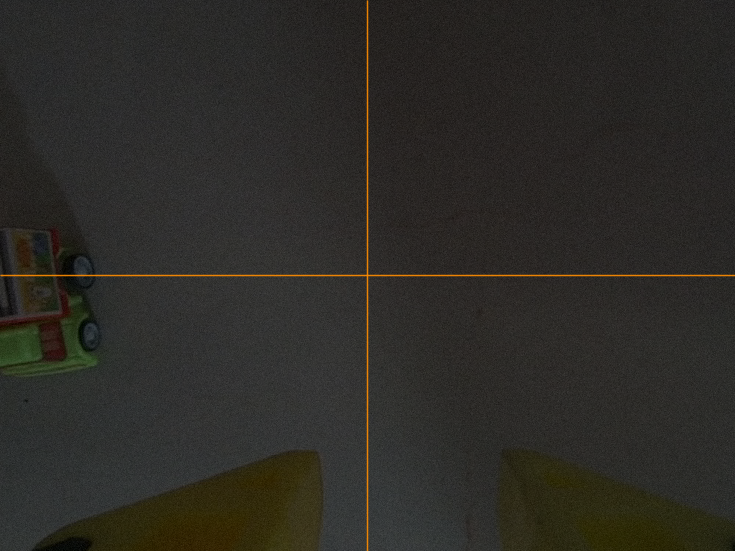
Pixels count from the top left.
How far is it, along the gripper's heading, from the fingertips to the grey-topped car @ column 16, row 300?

3.2 inches

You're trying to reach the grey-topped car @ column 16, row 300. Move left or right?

Left

